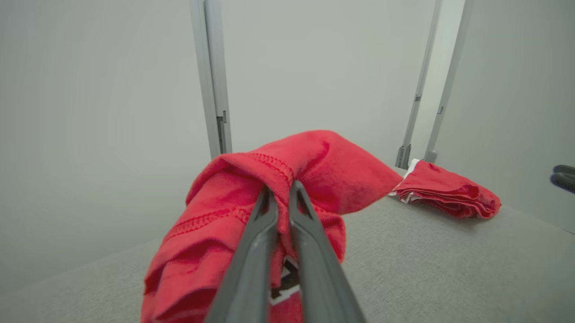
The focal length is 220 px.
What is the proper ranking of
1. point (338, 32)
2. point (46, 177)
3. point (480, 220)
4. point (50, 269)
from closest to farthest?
1. point (480, 220)
2. point (46, 177)
3. point (50, 269)
4. point (338, 32)

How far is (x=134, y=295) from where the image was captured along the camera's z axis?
0.825 ft

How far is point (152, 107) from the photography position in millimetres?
505

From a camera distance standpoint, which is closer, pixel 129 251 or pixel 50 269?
pixel 129 251

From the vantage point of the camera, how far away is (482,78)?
0.841 m

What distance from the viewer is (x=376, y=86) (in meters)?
0.935

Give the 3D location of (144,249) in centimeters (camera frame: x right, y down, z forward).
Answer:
(-21.8, 12.0, 33.0)

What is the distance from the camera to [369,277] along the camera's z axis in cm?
27.5

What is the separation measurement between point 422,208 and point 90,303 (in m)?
0.528

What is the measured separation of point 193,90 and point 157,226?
38.4 cm

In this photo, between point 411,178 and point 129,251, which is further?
point 411,178

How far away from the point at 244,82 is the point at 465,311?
64.6cm

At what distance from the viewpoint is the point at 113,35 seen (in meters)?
0.420

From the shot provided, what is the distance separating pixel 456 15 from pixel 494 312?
113.0 centimetres

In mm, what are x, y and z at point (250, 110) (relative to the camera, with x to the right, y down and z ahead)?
(-109, -184, 660)

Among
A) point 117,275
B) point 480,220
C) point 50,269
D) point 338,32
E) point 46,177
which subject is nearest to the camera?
point 117,275

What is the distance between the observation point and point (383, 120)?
1.058m

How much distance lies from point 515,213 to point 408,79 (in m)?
0.832

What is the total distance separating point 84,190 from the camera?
18.88 inches

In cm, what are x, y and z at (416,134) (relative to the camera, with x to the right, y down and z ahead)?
(70.8, -20.4, 119.7)

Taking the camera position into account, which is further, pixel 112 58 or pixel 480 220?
pixel 112 58

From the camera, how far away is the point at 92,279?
275mm

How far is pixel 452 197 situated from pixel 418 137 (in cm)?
96.5
